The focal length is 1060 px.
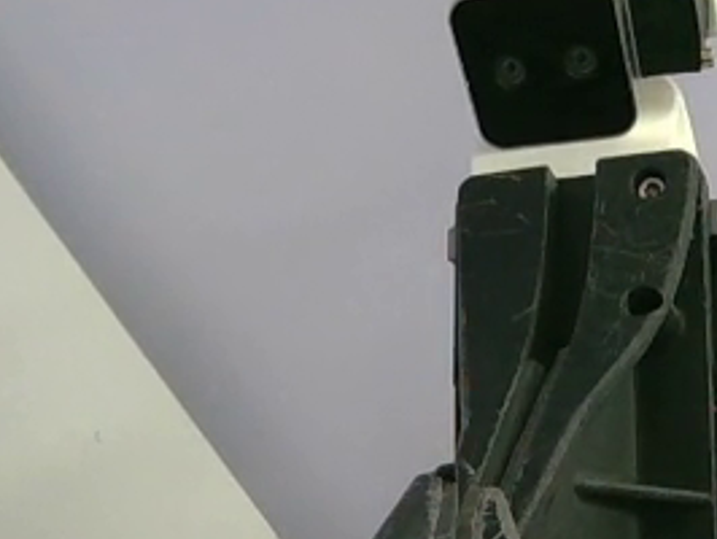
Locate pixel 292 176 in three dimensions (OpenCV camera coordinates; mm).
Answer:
(-50, -72, 869)

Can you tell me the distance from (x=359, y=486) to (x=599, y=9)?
0.666m

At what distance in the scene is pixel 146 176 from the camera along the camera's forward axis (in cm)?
92.5

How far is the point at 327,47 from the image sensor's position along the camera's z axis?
2.778 ft

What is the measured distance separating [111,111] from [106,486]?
0.334m

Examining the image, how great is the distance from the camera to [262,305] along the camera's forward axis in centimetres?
89.2

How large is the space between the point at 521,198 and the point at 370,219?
1.992 ft

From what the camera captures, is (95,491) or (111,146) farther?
(111,146)

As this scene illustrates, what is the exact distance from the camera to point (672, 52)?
0.855 feet

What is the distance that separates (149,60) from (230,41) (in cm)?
7.7

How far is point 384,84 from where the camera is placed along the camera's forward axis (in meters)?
0.830

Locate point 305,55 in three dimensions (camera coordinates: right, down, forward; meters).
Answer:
(-0.038, -0.164, 0.855)

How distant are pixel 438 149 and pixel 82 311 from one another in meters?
0.304

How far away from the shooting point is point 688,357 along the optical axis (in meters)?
0.220

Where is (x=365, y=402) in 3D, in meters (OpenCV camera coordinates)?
(0.007, 0.109, 0.862)

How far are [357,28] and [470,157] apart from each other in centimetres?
13.3

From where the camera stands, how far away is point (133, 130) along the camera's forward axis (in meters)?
0.926

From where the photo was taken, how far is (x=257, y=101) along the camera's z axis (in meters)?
0.876

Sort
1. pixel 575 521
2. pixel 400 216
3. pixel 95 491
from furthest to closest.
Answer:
pixel 400 216 > pixel 95 491 > pixel 575 521

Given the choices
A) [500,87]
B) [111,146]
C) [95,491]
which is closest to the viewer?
[500,87]

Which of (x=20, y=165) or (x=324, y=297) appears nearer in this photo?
(x=324, y=297)

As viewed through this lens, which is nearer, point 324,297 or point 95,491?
point 95,491

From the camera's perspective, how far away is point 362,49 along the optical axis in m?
0.835
